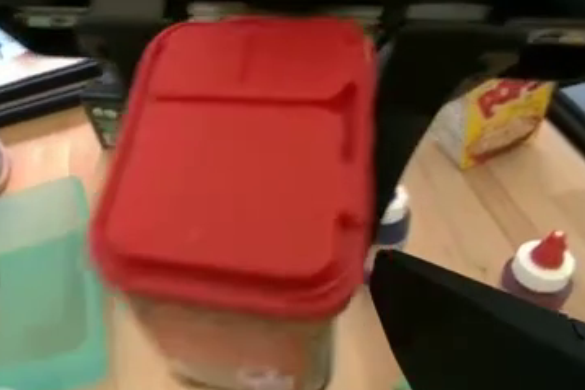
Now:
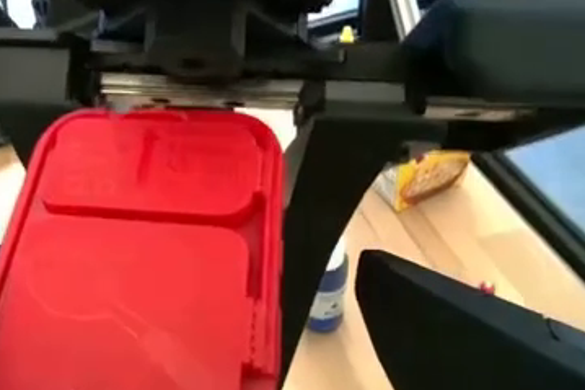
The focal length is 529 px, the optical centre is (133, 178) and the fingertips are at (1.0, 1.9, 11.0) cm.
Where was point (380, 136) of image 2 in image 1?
[461, 48]
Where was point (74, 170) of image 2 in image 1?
[181, 68]
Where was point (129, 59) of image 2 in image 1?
out of view
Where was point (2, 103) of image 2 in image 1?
[107, 23]
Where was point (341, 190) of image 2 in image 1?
[422, 96]
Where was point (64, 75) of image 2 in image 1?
out of view
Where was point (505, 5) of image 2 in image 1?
out of view
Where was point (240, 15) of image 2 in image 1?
out of view
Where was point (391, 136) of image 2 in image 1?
[472, 48]
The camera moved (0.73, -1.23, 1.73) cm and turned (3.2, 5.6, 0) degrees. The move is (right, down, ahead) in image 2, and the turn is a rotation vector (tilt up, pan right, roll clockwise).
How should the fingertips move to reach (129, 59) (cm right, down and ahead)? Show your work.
In image 1: out of view, so can't triangulate
Depth by eye: about 13.6 cm
Right of the camera = (x - centre x) * depth / focal length = (129 - 133) * 13.6 / 529 = -0.1 cm
Down from the camera = (y - centre y) * depth / focal length = (59 - 178) * 13.6 / 529 = -3.1 cm
Offset = (right, down, depth) - fingertips = (-0.1, -3.1, 13.6) - (1.0, 1.9, 11.0) = (-1.1, -5.0, 2.6) cm
Between the fingers? no
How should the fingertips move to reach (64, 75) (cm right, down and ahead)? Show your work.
In image 1: out of view, so can't triangulate
Depth by eye: about 12.9 cm
Right of the camera = (x - centre x) * depth / focal length = (64 - 133) * 12.9 / 529 = -1.7 cm
Down from the camera = (y - centre y) * depth / focal length = (75 - 178) * 12.9 / 529 = -2.5 cm
Offset = (right, down, depth) - fingertips = (-1.7, -2.5, 12.9) - (1.0, 1.9, 11.0) = (-2.7, -4.4, 1.9) cm
Between the fingers? no
